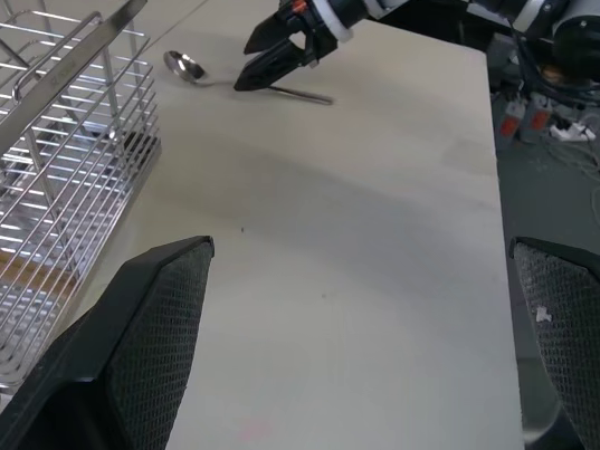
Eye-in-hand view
- The spot at pixel (x=477, y=54) nearer to the lens than the spot at pixel (x=462, y=260)? Reply YES or NO.
- NO.
- Measure how far the spot at pixel (x=329, y=30) and the spot at pixel (x=567, y=286) are from each other.
- Looks like 0.344 m.
- Looking at this photo, what's the depth of the spot at pixel (x=380, y=216)?
- Depth: 0.358 m.
- Can you measure the spot at pixel (x=380, y=216) to the spot at pixel (x=477, y=54)?
- I'd say 0.404 m.
- From this vantage point, how far off is the spot at pixel (x=329, y=30)?
- Somewhere near 0.372 m.
- Please report the distance between the lens and the spot at pixel (x=333, y=27).
- It's about 0.365 m away.
- Calculate the distance from the spot at pixel (x=333, y=27) to the spot at pixel (x=462, y=260).
- It's about 0.220 m.
- Quick one: depth of the spot at pixel (x=383, y=175)?
- Somewhere near 0.394 m.
